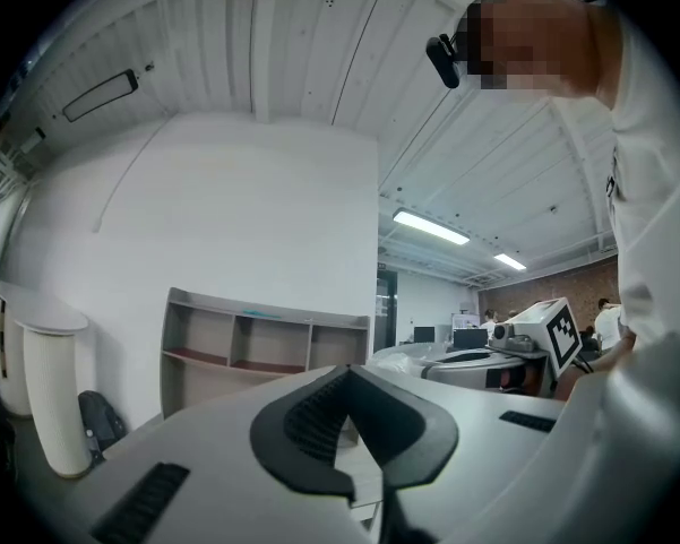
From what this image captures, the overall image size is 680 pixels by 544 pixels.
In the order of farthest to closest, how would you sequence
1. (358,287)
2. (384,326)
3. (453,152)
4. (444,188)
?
(384,326) → (444,188) → (453,152) → (358,287)

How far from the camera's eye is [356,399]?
9.1cm

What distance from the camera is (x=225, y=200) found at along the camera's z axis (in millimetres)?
828

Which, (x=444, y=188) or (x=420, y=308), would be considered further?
(x=420, y=308)

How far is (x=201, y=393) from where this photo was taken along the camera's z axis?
0.550m

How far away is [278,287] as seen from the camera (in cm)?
79.1

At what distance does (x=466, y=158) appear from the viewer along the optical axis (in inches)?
51.34

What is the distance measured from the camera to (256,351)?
0.685 m

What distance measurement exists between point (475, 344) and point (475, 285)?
10.924 ft

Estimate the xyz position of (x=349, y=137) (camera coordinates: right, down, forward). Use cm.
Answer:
(7.1, -114.7, 124.0)

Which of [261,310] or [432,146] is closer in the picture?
[261,310]

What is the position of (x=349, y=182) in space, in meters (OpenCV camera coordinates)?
(0.059, -0.608, 1.084)

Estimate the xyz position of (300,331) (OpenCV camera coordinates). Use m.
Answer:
(-0.186, 0.280, 0.762)

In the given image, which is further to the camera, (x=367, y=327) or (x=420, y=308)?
(x=420, y=308)

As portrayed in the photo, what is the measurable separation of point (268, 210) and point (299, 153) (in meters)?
0.534

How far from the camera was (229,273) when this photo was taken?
2.441 ft

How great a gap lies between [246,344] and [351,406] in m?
0.767

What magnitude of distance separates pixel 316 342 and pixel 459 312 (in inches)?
195.63

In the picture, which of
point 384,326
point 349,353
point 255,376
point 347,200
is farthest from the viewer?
point 384,326

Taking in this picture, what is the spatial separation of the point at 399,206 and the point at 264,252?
1.979 meters

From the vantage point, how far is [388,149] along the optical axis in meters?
1.438

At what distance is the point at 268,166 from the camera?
0.956 meters

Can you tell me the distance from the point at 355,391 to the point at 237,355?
0.742 metres
